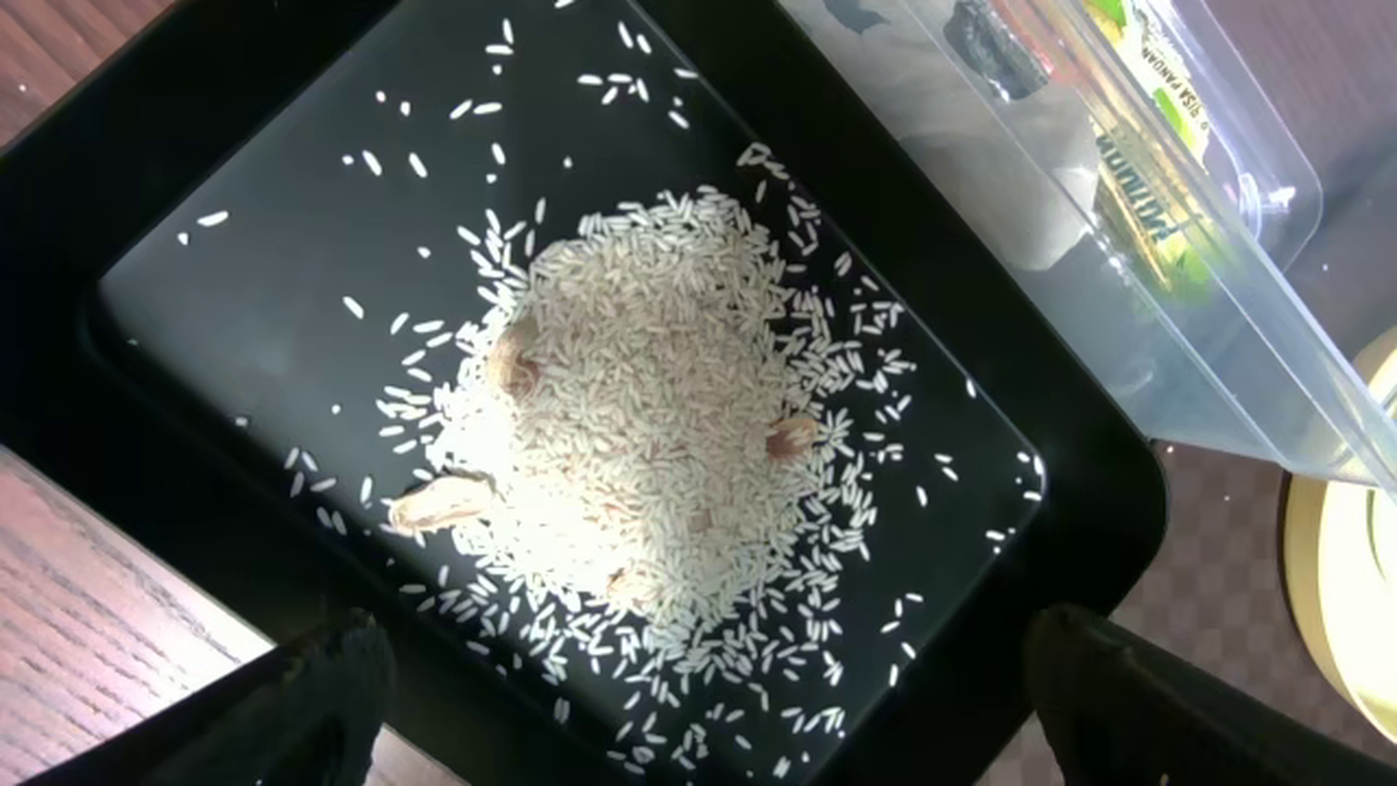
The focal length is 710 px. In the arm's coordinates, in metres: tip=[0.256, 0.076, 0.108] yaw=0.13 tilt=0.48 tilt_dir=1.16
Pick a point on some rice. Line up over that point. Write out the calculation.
Rice: pixel (645, 426)
Spot straight below the gripper: (599, 493)
Offset right in the picture ≈ 0.013 m
Offset up in the picture ≈ 0.018 m
Picture right, in the arm's axes = (cos(yaw), sin(yaw)) = (cos(0.13), sin(0.13)) = (0.992, 0.130)
Picture up, in the arm's axes = (-sin(yaw), cos(yaw)) = (-0.130, 0.992)
Move = offset right * picture right + offset up * picture up = 0.013 * (0.992, 0.130) + 0.018 * (-0.130, 0.992) = (0.011, 0.020) m
New position = tip + move = (0.256, 0.076) + (0.011, 0.020) = (0.267, 0.096) m
Distance to move = sqrt(0.011^2 + 0.020^2) = 0.023 m
Lined up before the move (within 0.02 m)? 0.023 >= 0.02, so no
